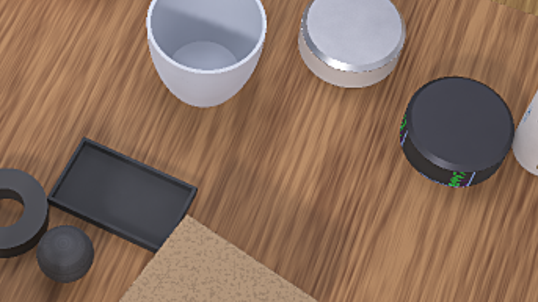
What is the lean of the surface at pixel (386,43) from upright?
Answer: 89°.
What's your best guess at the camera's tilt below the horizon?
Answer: 63°.
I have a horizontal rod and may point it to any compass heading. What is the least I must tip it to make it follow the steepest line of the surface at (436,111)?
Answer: 0°.
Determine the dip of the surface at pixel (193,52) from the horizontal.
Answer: 1°.
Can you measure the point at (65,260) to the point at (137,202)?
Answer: 8.8 centimetres.
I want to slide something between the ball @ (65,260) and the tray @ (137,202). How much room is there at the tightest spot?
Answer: 1.7 centimetres.
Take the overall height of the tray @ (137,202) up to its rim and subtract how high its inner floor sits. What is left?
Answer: 0.8 centimetres.
